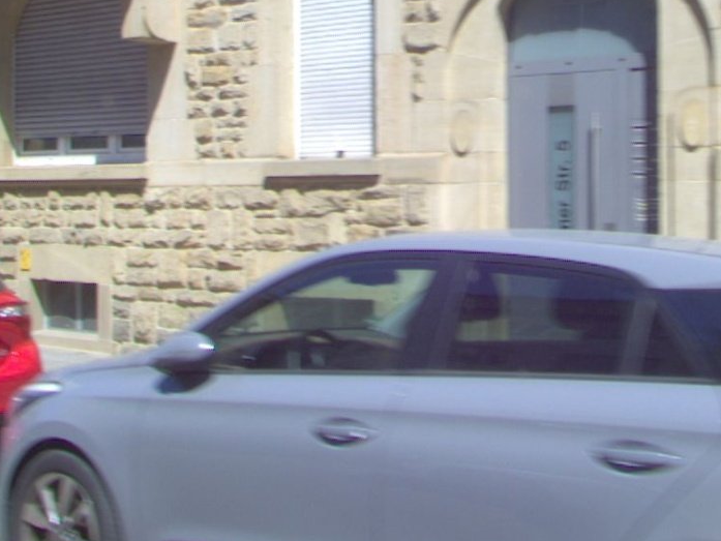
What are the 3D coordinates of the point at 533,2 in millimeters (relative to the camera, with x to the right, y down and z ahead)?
(1342, -1994, 7673)

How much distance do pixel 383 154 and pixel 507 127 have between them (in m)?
1.04

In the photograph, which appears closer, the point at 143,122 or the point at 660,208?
the point at 660,208

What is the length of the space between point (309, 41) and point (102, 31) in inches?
103

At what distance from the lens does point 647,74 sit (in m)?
7.18

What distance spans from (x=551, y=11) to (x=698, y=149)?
1635 millimetres

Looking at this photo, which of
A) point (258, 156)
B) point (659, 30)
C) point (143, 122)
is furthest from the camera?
point (143, 122)

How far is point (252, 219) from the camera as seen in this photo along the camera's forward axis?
8.93m

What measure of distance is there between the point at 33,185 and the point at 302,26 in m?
3.52

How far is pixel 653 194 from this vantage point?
23.7 feet

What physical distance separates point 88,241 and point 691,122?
5.99 meters

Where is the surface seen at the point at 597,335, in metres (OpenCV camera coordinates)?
(0.99, 0.26, 4.21)

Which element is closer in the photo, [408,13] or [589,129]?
[589,129]

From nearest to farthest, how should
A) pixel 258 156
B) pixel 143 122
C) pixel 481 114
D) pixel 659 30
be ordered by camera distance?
pixel 659 30
pixel 481 114
pixel 258 156
pixel 143 122

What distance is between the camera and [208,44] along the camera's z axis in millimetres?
9197

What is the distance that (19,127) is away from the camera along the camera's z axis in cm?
1108

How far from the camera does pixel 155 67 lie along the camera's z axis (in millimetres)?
9610

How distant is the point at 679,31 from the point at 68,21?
6491mm

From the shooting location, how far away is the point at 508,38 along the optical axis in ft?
25.5

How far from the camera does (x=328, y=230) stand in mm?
8461

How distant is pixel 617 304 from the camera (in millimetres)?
2944

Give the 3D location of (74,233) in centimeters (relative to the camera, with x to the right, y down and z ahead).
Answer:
(-279, -37, 1026)

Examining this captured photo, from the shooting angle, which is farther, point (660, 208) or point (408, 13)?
point (408, 13)
